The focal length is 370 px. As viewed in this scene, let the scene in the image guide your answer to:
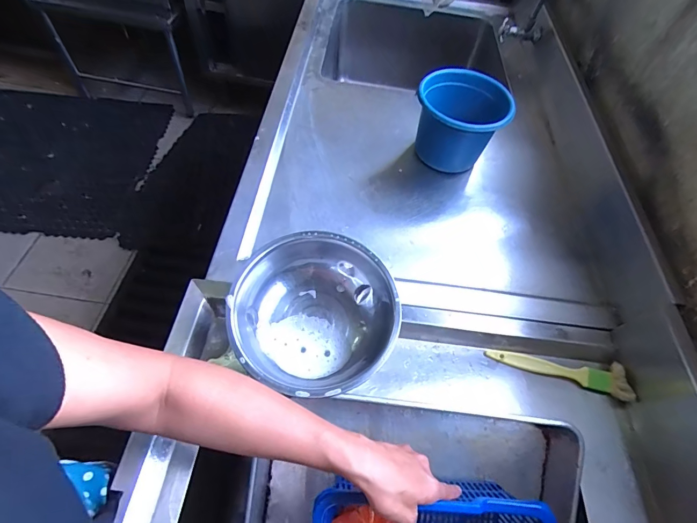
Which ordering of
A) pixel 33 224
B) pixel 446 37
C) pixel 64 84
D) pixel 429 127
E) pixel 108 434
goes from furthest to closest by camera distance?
pixel 64 84 > pixel 33 224 > pixel 446 37 > pixel 429 127 > pixel 108 434

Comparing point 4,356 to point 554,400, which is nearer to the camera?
point 4,356

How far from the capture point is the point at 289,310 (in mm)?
565

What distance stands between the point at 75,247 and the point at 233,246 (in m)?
1.311

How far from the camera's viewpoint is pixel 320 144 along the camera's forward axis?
30.84 inches

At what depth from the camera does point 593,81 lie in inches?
34.72

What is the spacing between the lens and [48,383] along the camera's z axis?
0.734ft

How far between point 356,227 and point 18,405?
0.543 meters

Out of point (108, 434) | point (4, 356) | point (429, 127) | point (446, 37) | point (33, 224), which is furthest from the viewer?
point (33, 224)

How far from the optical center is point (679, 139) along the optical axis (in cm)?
60.2

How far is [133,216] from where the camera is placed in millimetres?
1606

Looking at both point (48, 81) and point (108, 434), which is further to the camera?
point (48, 81)

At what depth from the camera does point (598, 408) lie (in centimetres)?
54.0

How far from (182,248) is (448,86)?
1258mm

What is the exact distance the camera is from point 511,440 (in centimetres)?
49.4

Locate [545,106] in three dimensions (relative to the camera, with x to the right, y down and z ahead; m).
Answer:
(0.528, -0.414, 0.984)

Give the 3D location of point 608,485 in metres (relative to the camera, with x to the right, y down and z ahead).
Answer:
(0.342, 0.296, 0.485)

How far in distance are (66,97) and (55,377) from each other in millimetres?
2377

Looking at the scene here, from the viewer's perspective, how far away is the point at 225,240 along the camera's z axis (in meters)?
0.621

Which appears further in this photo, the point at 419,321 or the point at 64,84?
the point at 64,84

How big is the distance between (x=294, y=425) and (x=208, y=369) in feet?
0.329

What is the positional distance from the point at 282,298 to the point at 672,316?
0.577 m

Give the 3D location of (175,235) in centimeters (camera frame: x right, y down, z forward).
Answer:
(-74.5, -11.2, 158.4)
